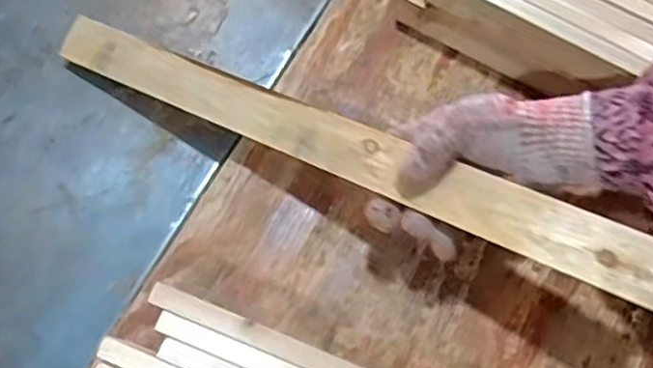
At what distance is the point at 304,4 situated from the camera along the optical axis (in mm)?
618

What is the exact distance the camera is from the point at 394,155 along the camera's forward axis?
468mm

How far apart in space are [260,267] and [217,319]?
0.214 ft

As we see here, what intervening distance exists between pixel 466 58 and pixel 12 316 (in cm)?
41.8

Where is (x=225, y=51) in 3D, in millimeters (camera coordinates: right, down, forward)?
(-89, -117, 608)

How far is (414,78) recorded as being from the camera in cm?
57.2

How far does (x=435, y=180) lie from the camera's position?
0.445 metres

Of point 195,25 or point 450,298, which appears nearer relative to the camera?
point 450,298

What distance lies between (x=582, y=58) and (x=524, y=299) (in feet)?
0.619

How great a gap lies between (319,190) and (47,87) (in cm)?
25.5

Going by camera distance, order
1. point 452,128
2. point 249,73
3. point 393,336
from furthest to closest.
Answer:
point 249,73, point 393,336, point 452,128

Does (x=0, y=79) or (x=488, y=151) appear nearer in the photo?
(x=488, y=151)

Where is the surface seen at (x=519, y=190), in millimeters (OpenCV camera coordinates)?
(123, 4, 432)

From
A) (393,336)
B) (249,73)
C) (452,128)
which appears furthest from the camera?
(249,73)

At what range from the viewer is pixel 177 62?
0.545 metres

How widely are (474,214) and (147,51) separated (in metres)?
0.297

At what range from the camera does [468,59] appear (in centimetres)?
57.4

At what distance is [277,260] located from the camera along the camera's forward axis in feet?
1.747

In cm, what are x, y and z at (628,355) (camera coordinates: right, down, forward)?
(22.5, 12.8, 50.6)

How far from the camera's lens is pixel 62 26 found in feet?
2.029

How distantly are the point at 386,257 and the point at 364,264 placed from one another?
18 mm

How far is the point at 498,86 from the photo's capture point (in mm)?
570

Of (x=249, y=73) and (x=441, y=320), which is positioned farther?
(x=249, y=73)
